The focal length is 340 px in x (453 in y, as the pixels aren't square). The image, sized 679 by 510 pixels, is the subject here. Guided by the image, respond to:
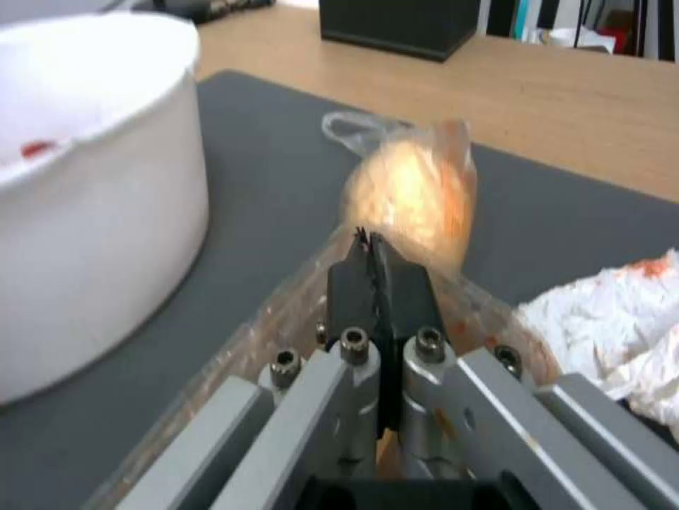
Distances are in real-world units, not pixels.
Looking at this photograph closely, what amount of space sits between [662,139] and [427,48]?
0.26 m

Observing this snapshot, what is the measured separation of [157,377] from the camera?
7.18 inches

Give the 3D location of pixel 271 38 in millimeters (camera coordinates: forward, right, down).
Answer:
(544, -109, -255)

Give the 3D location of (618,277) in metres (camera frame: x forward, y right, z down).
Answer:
(0.171, 0.140, 0.009)

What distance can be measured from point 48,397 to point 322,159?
0.22 meters

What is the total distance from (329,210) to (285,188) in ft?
0.15

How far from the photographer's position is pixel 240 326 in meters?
0.20

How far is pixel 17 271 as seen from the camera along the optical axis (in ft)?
0.45

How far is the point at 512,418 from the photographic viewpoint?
0.211 ft

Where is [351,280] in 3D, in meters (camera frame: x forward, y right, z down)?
(0.117, 0.004, 0.007)

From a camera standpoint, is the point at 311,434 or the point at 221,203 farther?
the point at 221,203

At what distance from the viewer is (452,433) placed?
0.08 m

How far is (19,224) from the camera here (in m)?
0.13

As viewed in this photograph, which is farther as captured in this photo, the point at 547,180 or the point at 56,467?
the point at 547,180

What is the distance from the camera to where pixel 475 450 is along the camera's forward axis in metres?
0.07

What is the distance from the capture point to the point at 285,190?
27.9cm

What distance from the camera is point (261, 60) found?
1.582 feet

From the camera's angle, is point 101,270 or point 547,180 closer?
point 101,270

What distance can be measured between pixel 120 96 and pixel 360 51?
1.070 feet

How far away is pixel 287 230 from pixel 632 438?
8.23 inches

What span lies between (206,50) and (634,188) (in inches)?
21.25

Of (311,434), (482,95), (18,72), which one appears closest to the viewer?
(311,434)

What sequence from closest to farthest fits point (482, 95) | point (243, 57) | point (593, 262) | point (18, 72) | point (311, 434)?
point (311, 434) < point (593, 262) < point (18, 72) < point (482, 95) < point (243, 57)
